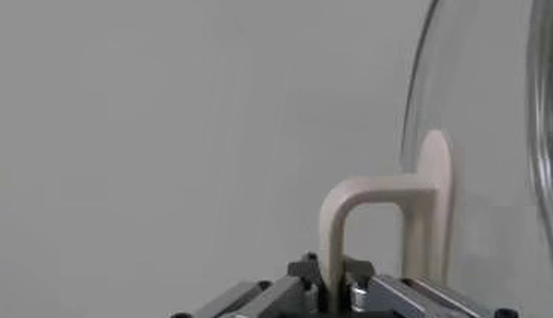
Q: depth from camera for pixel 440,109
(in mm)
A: Roughly 523 mm from the viewpoint.
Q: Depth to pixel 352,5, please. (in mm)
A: Looks like 517 mm.
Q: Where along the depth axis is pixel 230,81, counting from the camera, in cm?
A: It's about 55.0 cm away.
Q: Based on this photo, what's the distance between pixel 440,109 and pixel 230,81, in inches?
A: Around 9.2 in.
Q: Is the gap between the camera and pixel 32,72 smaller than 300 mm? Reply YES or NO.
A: NO
